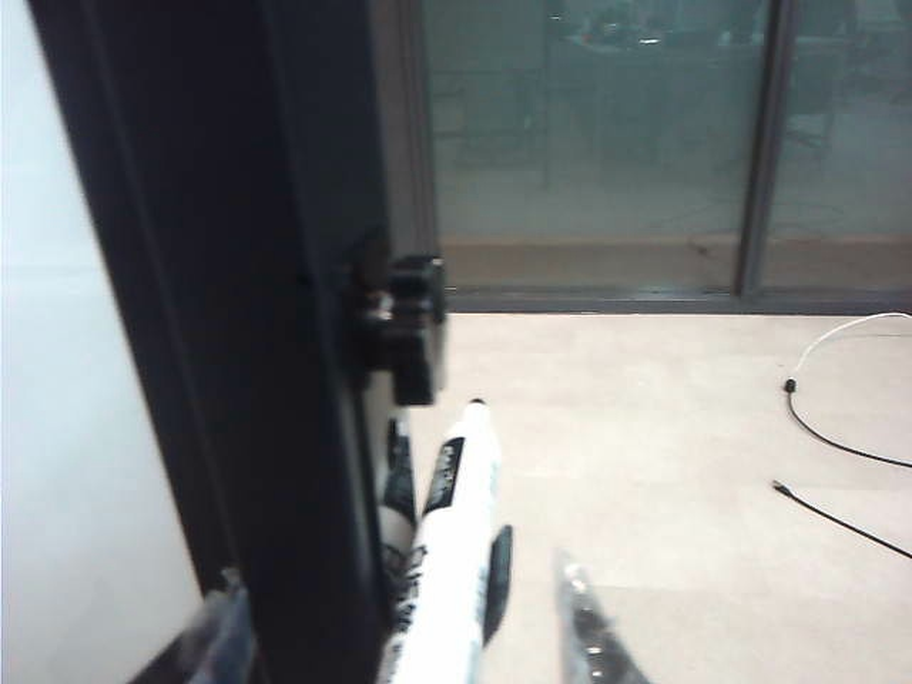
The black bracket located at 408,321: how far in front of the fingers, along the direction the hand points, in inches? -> 0.6
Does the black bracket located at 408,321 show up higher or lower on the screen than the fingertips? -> higher
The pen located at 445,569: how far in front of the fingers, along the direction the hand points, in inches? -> 0.5
